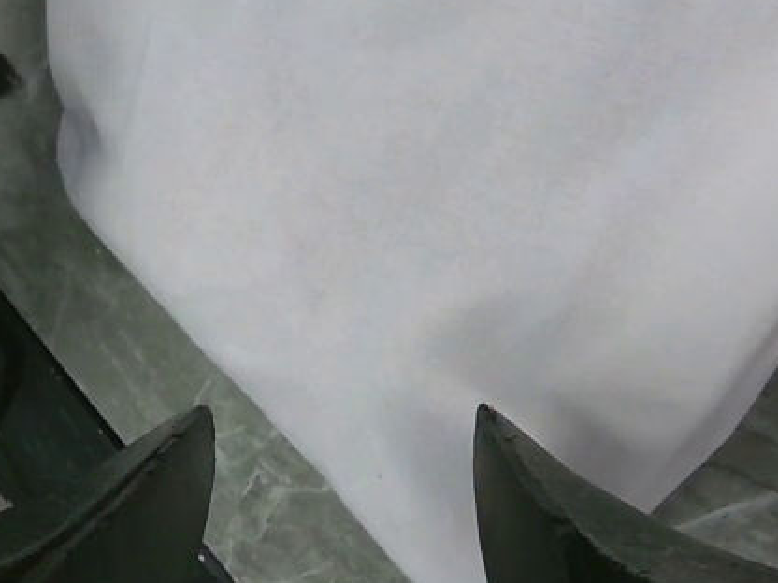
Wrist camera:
**Question:** Identify whether the white cloth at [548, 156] is left or right of the gripper in the image.
A) left
B) right
**Answer:** B

**Question:** how far forward must the claw go to be level with the white cloth
A) 4.5 inches
B) 2.1 inches
**Answer:** B

